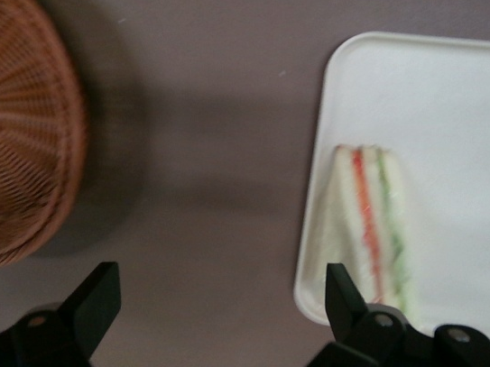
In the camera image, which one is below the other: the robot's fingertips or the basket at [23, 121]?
the robot's fingertips
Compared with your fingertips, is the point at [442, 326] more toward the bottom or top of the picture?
bottom
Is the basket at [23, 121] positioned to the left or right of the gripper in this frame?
left
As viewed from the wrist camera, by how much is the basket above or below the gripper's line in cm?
5.6 cm up
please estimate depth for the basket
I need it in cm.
32.4 cm
